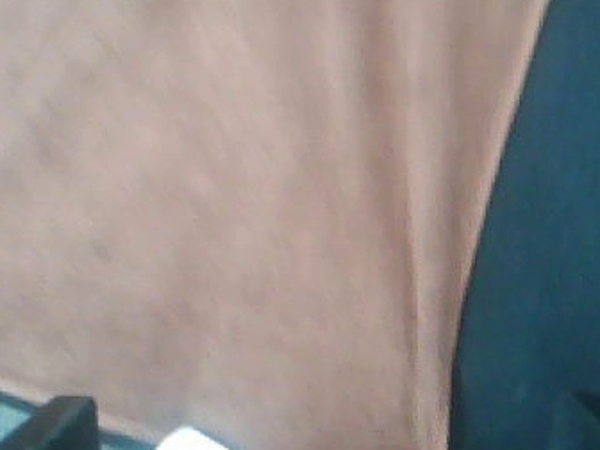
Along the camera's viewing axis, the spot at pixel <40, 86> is 33.3 centimeters out.
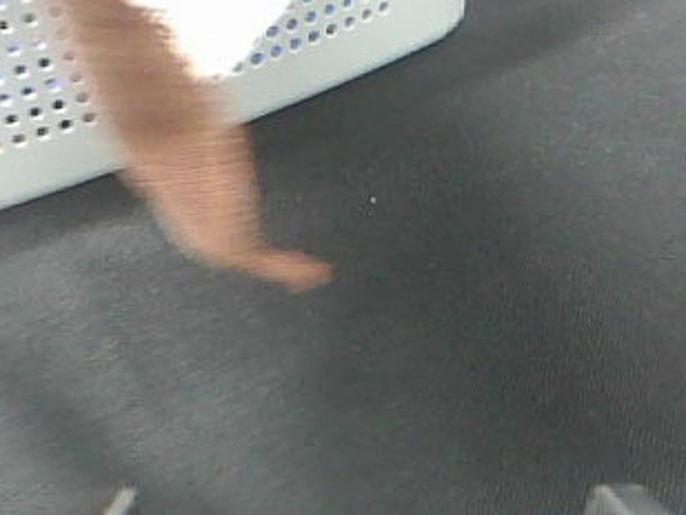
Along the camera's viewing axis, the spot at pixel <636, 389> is 30.0 centimeters out.
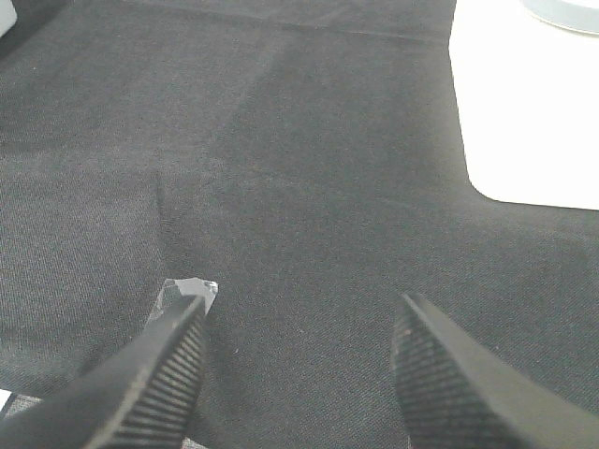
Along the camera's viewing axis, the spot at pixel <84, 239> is 34.4 centimeters out.
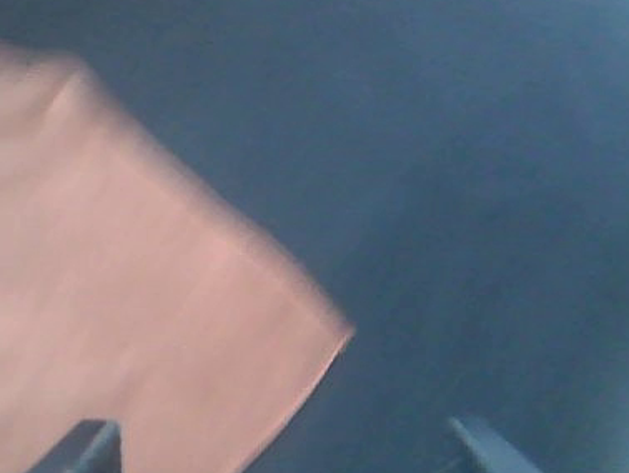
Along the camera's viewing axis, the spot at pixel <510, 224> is 51.8 centimeters out.
